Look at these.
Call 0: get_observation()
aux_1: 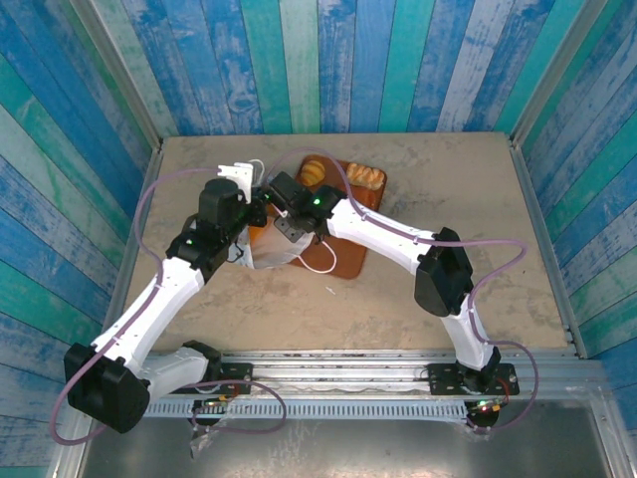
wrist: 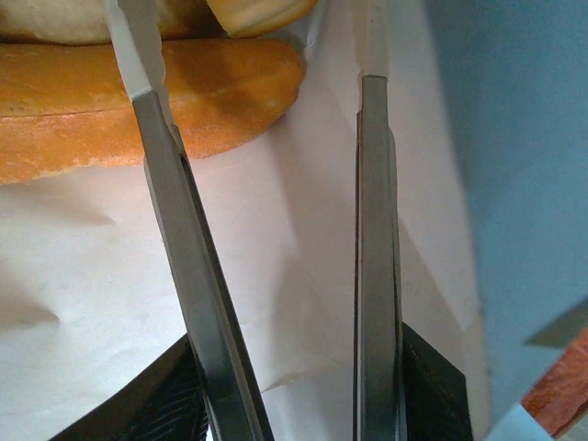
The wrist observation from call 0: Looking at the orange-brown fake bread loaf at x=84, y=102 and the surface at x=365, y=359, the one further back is the orange-brown fake bread loaf at x=84, y=102.
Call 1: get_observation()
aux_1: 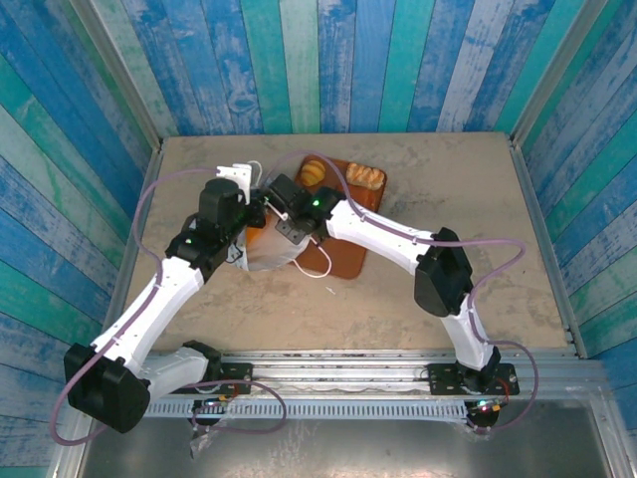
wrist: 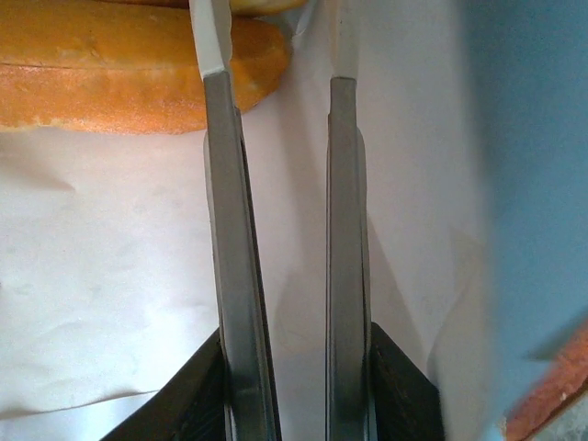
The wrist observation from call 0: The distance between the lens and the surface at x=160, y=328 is 8.2 in.
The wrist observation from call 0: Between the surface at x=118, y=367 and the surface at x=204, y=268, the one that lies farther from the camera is the surface at x=118, y=367.
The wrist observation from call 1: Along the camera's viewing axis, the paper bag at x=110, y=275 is 8.0 in out.
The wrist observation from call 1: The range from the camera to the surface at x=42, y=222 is 7.7 in.
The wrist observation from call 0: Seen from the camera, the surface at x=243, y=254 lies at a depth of 8.5 in.
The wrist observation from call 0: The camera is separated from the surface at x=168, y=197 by 3.5 in.
